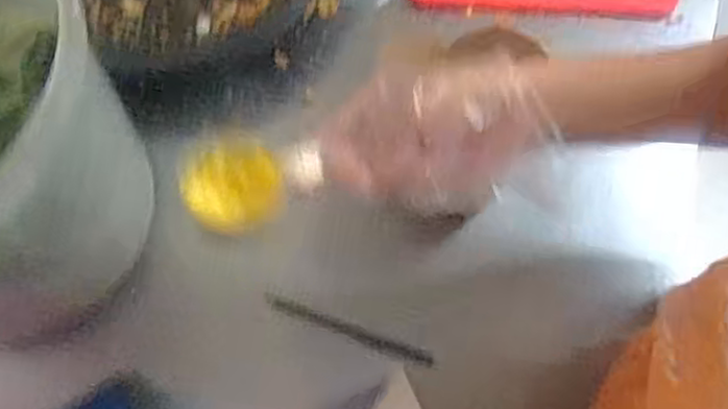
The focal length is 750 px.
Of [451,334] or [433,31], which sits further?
[433,31]

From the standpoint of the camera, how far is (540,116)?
420 millimetres

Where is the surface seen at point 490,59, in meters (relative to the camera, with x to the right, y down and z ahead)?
(0.074, -0.085, 0.441)

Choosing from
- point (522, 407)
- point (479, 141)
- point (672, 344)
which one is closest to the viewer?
point (672, 344)

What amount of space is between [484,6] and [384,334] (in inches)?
12.30

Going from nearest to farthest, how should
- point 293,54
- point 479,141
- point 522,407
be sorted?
point 479,141 → point 522,407 → point 293,54

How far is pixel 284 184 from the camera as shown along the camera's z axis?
41.8 cm

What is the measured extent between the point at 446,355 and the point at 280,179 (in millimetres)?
253

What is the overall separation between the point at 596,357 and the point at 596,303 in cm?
4.4

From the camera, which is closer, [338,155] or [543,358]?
[338,155]

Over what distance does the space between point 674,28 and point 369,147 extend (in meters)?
0.397

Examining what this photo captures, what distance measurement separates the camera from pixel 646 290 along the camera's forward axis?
0.609 meters

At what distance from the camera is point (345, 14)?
0.699 meters

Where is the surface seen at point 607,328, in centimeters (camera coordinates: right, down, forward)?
(19.5, 9.9, 60.2)

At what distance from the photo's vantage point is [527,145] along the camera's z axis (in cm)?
42.6

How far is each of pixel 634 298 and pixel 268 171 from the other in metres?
0.342

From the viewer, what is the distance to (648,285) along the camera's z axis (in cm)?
61.1

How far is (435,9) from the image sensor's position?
2.304 feet

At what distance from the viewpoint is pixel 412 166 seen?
1.394 ft

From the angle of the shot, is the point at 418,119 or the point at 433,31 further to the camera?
the point at 433,31

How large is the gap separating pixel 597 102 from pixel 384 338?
0.904 ft

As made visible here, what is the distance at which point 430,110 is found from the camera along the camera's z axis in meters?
0.414

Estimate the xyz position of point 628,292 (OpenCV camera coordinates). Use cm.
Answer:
(21.5, 7.2, 61.0)
